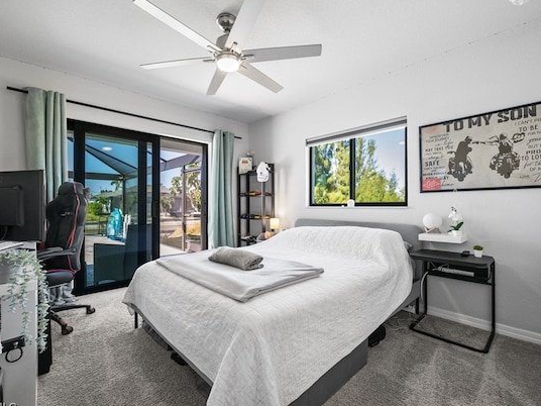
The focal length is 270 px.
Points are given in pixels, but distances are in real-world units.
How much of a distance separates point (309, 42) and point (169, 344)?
273cm

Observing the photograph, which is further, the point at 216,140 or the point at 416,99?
the point at 216,140

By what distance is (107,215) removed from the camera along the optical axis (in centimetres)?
362

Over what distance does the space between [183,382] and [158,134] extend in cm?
323

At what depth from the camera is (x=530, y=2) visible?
6.67 ft

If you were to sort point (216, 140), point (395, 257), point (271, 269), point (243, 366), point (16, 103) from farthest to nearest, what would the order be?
1. point (216, 140)
2. point (16, 103)
3. point (395, 257)
4. point (271, 269)
5. point (243, 366)

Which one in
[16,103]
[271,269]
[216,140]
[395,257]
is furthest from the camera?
[216,140]

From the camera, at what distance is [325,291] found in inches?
62.6

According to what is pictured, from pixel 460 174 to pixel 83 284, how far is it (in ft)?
14.4

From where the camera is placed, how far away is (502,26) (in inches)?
90.2

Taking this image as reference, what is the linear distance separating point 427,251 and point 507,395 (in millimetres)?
1167

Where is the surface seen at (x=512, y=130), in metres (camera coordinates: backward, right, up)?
(-2.31, 2.06, 0.61)

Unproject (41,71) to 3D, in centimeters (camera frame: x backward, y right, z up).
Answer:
(-297, -250, 144)

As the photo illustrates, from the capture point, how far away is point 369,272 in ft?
6.68

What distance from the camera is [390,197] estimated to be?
128 inches

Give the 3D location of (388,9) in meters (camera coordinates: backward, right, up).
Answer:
(-2.09, 0.91, 1.49)

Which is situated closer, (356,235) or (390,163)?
(356,235)

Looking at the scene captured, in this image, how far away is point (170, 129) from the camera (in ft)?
13.1

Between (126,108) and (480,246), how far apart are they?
4265mm

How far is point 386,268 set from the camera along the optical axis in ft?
7.19

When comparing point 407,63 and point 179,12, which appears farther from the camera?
point 407,63

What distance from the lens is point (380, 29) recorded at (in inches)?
91.5

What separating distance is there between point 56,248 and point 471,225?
362 centimetres
